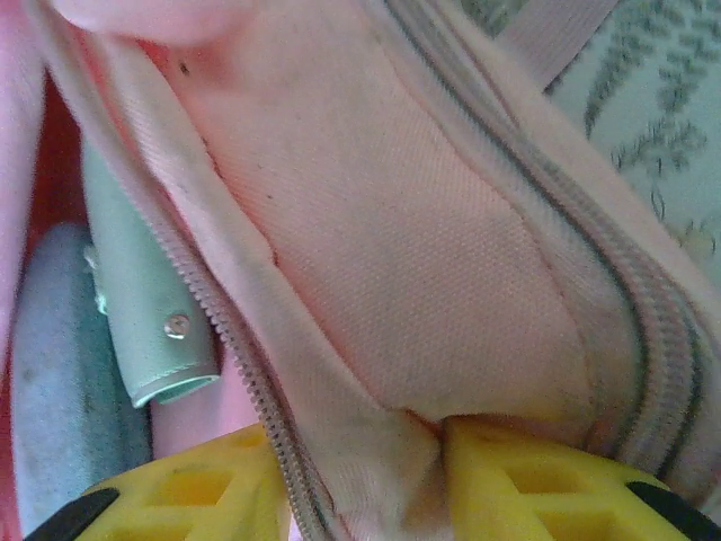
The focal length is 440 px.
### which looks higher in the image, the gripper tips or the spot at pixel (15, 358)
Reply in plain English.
The spot at pixel (15, 358) is higher in the image.

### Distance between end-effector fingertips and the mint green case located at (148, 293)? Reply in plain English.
Something like 6.0cm.

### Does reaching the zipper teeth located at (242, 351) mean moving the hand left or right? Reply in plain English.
Left, as far as I can tell.

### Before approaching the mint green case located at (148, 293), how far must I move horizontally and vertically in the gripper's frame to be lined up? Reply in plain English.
It's 5.1cm to the left and 2.4cm up.

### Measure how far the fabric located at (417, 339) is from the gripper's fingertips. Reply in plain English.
The fabric located at (417, 339) is 3.4cm away.

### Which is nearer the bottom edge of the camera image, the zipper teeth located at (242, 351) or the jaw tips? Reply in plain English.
The jaw tips are closer to the bottom edge than the zipper teeth located at (242, 351).

